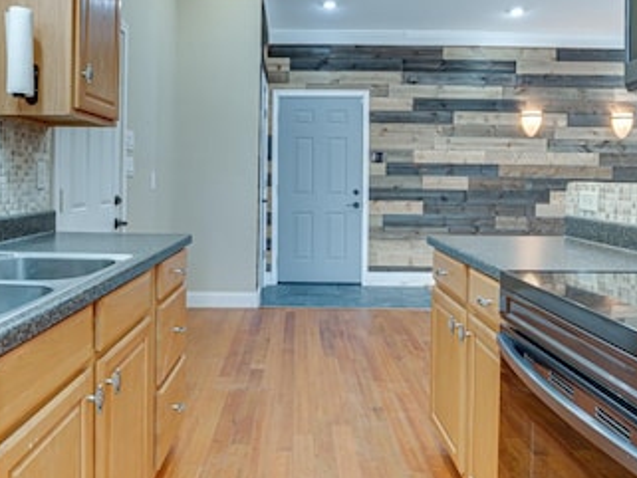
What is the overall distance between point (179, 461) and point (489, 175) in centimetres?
453

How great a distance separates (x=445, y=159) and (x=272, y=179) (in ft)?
5.91

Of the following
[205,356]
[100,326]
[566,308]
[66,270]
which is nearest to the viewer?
[566,308]

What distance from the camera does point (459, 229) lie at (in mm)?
5985

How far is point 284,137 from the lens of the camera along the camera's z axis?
5.85 meters

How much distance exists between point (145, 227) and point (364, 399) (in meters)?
1.87

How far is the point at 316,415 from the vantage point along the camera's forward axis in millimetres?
2805

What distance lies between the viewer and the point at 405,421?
2.77m

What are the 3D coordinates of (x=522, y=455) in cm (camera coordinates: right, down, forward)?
(46, 48, 138)

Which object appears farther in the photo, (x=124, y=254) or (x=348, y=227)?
(x=348, y=227)

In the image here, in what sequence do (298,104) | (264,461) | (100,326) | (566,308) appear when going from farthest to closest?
(298,104) > (264,461) > (100,326) > (566,308)

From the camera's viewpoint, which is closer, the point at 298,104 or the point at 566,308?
the point at 566,308

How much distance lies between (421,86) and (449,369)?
4.16 metres

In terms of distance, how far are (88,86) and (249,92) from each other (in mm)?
2544

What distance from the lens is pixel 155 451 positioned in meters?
2.00

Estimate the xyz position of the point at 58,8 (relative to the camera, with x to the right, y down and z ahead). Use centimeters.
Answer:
(-95, -84, 195)

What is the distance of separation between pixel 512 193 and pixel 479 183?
0.36m

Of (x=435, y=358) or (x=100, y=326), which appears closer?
(x=100, y=326)

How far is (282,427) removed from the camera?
105 inches

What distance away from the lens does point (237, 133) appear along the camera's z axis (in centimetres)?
461

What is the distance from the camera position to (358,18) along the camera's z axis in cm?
517

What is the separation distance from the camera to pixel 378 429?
2.68m

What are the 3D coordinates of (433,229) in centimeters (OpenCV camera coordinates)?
(118, -13, 596)
